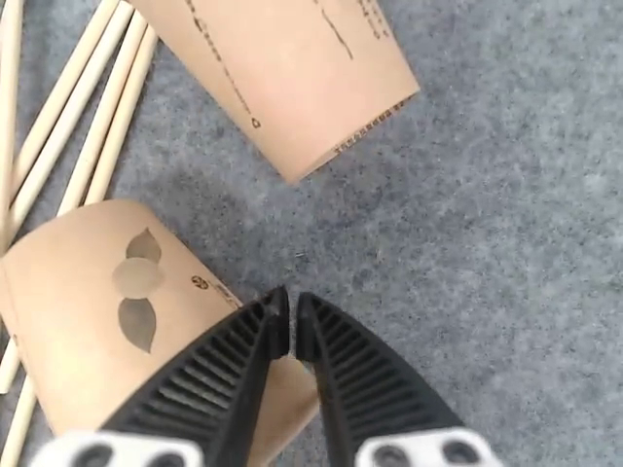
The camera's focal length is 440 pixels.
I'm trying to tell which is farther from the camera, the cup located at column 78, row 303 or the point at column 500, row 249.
The point at column 500, row 249, it's more distant.
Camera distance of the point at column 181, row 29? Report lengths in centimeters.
About 12.8 centimeters.
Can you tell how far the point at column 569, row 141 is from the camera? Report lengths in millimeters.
The camera is 180 millimeters from the point at column 569, row 141.
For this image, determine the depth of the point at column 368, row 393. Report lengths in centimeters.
I'd estimate 9.1 centimeters.
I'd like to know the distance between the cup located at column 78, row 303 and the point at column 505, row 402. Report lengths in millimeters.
~154 millimeters
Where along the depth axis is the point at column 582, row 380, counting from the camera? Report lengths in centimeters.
I'd estimate 17.3 centimeters.
